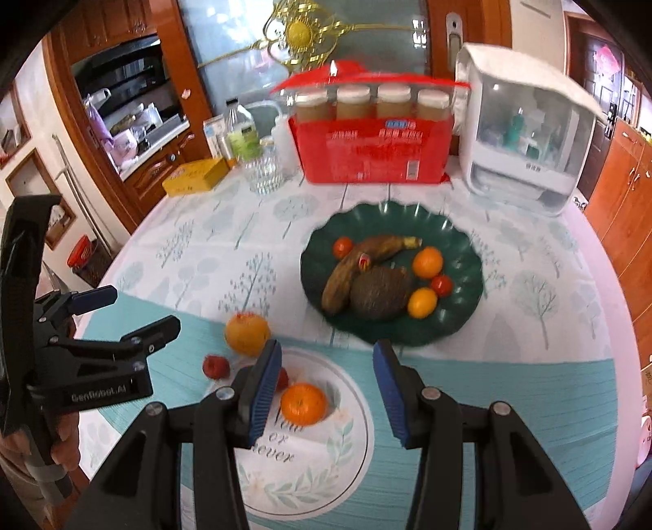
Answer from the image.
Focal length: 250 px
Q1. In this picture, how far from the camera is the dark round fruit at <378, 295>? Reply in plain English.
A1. Around 0.252 m.

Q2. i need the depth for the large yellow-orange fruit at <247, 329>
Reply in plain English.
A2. The camera is 0.252 m from the large yellow-orange fruit at <247, 329>.

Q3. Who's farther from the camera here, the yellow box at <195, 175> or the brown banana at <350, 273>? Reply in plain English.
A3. It would be the yellow box.

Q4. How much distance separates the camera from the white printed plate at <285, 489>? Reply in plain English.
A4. It's about 0.188 m away.

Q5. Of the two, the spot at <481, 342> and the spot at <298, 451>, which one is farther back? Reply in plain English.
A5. Farther: the spot at <481, 342>

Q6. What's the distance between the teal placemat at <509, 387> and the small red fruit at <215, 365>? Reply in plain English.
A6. That's roughly 0.344 m.

